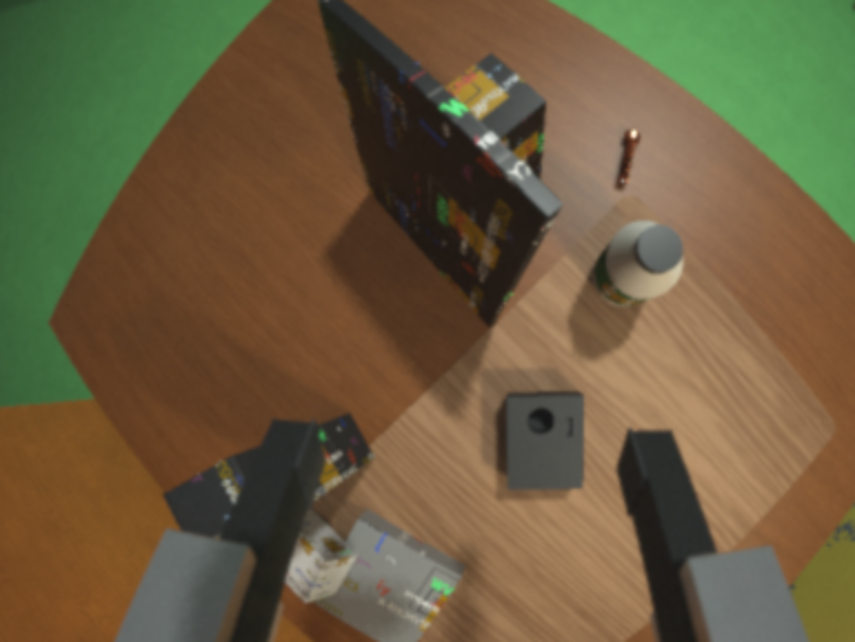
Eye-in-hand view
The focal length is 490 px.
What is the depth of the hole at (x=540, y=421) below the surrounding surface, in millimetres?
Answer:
25
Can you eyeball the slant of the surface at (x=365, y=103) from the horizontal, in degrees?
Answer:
77
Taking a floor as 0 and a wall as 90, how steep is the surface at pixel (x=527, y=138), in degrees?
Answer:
90
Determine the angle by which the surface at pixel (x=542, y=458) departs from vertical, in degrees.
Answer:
90
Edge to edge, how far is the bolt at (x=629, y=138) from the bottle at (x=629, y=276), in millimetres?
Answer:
54
